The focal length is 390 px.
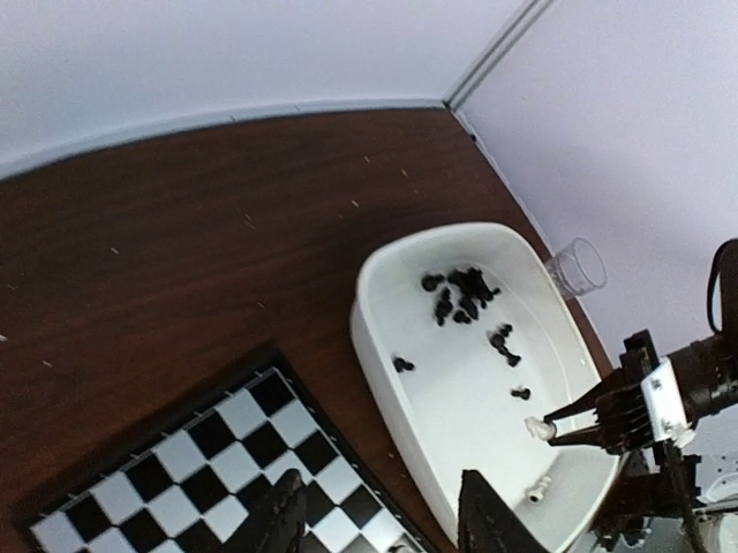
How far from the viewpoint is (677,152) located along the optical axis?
45.6cm

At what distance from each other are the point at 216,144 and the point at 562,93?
0.560m

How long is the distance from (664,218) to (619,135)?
0.154 metres

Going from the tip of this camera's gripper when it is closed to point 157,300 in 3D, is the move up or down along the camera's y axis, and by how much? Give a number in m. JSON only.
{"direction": "up", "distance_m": 0.042}

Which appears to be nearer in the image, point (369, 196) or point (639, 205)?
point (369, 196)

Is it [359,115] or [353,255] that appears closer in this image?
[353,255]

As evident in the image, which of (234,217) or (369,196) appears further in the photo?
(369,196)

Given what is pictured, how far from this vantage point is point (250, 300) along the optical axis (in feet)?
1.162

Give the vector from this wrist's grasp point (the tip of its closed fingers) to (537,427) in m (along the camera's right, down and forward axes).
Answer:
(0.126, 0.059, 0.187)

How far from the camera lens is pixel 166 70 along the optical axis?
1.100ft

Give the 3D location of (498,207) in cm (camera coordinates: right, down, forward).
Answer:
(19.7, -13.2, 61.0)

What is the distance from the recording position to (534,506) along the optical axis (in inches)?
15.29

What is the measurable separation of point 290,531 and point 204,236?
0.339m

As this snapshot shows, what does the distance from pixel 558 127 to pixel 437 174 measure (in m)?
0.255

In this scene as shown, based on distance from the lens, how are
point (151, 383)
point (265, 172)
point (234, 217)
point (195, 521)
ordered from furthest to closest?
point (265, 172)
point (234, 217)
point (151, 383)
point (195, 521)

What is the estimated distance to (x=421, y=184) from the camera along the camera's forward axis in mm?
541

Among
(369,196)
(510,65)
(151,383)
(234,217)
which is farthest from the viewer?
(510,65)

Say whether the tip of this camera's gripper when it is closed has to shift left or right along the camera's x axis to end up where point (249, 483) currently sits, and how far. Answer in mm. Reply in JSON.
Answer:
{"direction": "left", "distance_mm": 104}

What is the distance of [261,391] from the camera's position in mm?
309

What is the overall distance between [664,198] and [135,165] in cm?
73.5

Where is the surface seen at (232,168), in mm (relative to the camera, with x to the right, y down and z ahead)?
(-166, -135, 404)

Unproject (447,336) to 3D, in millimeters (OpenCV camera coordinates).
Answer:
(80, 56, 443)

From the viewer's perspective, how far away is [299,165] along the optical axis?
17.79 inches

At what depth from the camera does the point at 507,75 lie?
24.67 inches

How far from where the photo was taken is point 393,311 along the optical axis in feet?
1.380

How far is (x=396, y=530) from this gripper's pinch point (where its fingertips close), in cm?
27.1

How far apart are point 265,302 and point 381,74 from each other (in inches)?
16.21
